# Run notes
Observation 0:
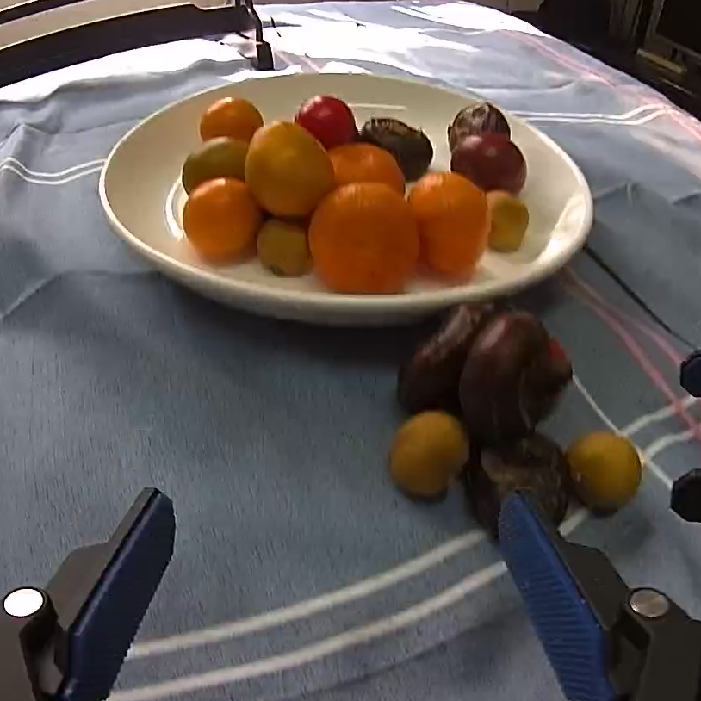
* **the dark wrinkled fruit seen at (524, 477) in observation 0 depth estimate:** 15.1 cm
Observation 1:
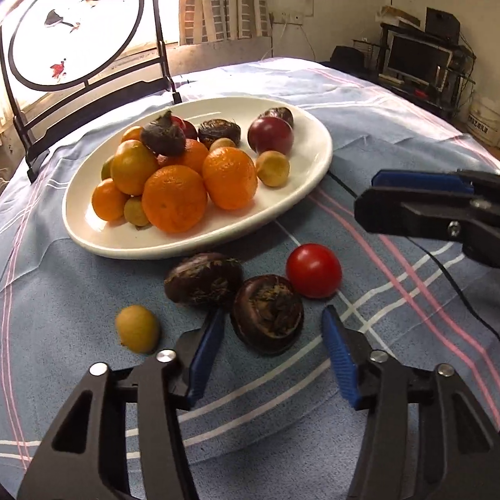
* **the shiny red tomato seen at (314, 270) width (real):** 2.9 cm
